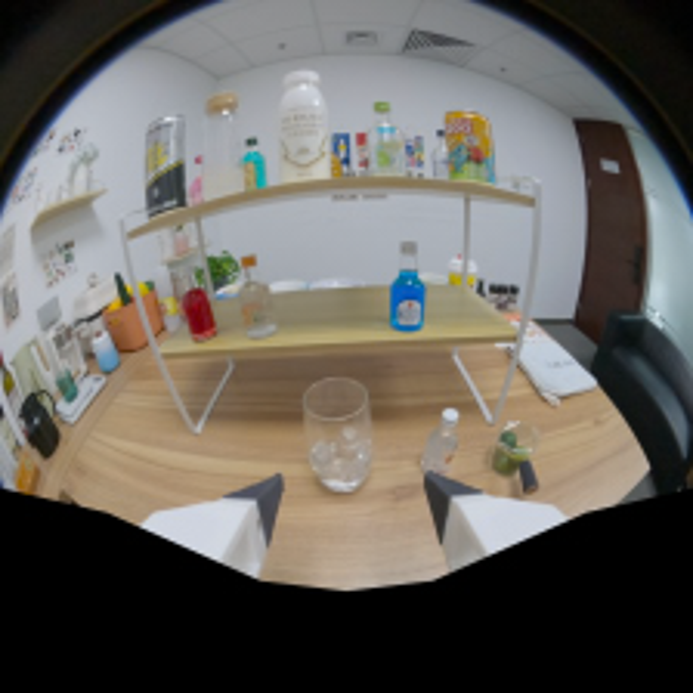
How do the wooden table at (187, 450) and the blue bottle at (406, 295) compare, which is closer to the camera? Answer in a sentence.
Of the wooden table at (187, 450) and the blue bottle at (406, 295), the lower depth value goes to the blue bottle.
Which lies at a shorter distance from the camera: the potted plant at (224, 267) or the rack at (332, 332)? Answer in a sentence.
Of the rack at (332, 332) and the potted plant at (224, 267), the one nearer the lens is the rack.
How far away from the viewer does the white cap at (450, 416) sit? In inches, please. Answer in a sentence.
The white cap at (450, 416) appears at a camera distance of 10.5 inches.
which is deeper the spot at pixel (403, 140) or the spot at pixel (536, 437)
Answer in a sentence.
Looking at the spot at pixel (403, 140) and the spot at pixel (536, 437), the one further back is the spot at pixel (536, 437).
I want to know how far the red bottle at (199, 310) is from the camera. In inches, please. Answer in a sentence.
The red bottle at (199, 310) has a depth from the camera of 11.8 inches.
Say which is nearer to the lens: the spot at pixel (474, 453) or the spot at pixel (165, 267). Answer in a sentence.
Looking at the spot at pixel (474, 453) and the spot at pixel (165, 267), the camera sits closer to the spot at pixel (474, 453).
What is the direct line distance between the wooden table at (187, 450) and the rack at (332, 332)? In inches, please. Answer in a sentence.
The direct distance between the wooden table at (187, 450) and the rack at (332, 332) works out to 11.7 inches.
